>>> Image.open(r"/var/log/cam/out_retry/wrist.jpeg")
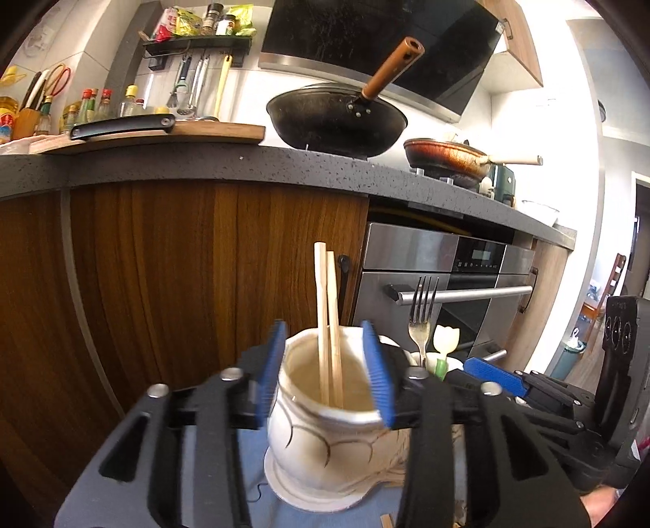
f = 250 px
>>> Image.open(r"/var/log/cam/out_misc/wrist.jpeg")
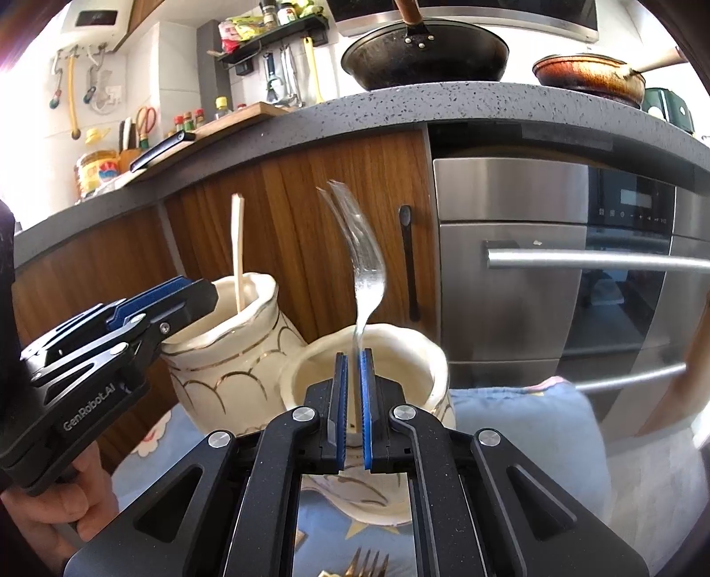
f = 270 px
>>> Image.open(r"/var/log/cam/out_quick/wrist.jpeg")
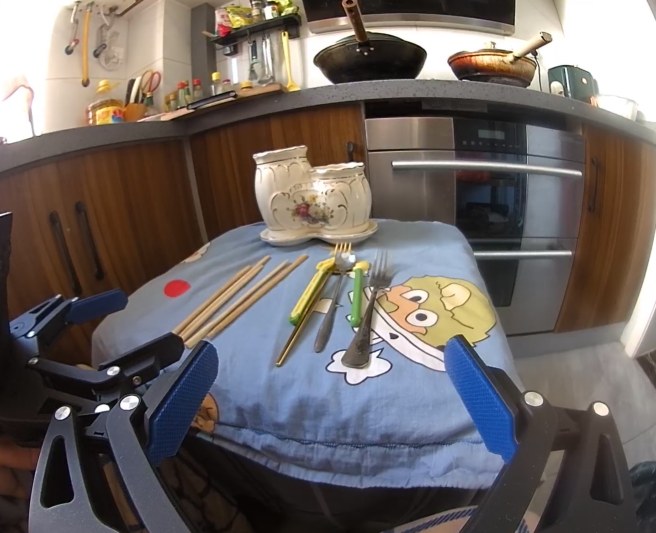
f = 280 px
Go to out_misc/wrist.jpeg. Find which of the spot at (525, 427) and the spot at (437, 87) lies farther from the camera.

The spot at (437, 87)

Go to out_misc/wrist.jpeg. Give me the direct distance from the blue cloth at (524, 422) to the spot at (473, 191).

~0.245 m

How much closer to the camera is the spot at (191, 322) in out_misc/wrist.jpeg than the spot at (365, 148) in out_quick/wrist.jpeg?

0.474 m

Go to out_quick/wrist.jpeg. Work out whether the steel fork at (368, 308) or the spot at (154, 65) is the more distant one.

The spot at (154, 65)

